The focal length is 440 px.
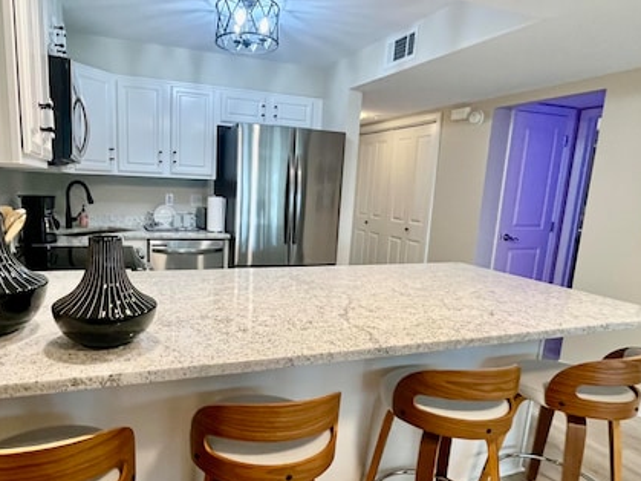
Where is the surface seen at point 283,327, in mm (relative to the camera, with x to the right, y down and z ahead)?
(-117, 264, 1315)

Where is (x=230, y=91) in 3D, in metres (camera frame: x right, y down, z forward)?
(-0.85, -1.36, 4.08)

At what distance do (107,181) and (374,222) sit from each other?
3.30 m

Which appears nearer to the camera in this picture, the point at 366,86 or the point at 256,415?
the point at 256,415

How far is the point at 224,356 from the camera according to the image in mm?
1055

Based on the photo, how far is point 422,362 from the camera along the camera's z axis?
1.86 meters

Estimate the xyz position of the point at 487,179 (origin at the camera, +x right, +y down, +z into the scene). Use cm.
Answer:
(148, -53, 429)

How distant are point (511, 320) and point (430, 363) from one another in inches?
16.3

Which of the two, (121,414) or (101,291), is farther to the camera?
(121,414)

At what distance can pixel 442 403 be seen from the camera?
1.54m

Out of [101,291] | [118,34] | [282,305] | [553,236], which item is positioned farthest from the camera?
[553,236]

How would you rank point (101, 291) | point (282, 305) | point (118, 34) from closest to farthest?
point (101, 291) → point (282, 305) → point (118, 34)

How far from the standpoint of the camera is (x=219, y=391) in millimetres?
1447

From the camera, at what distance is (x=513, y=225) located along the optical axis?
4459mm

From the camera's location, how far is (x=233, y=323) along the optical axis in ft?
4.27

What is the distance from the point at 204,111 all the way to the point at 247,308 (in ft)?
9.76

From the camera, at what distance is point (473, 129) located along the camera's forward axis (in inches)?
176

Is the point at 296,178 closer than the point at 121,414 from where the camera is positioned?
No

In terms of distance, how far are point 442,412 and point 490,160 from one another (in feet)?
10.8

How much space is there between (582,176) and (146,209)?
13.8 feet

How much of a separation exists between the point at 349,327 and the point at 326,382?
0.42 metres

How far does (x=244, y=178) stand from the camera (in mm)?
3764

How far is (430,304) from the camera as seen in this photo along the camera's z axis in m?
1.73
